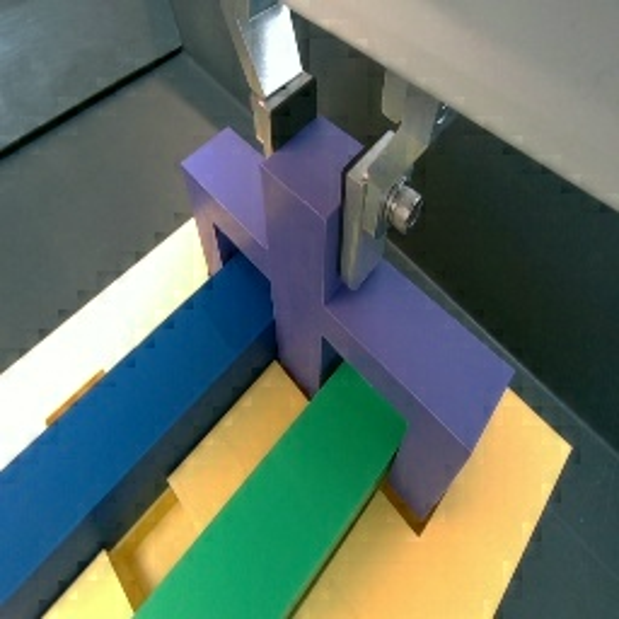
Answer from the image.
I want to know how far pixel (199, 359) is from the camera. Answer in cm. 17.6
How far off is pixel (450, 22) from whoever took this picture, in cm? 6.4
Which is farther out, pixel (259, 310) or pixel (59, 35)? pixel (59, 35)
